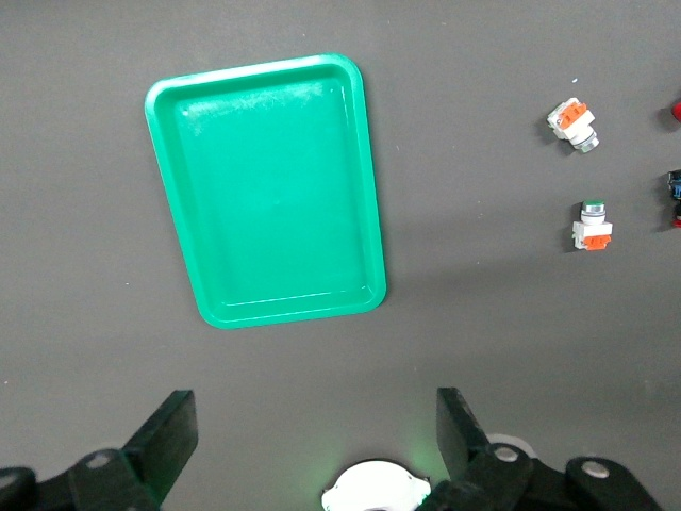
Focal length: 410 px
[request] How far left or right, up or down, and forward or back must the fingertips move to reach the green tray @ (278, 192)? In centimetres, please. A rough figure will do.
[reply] 8 left; 12 up; 40 forward
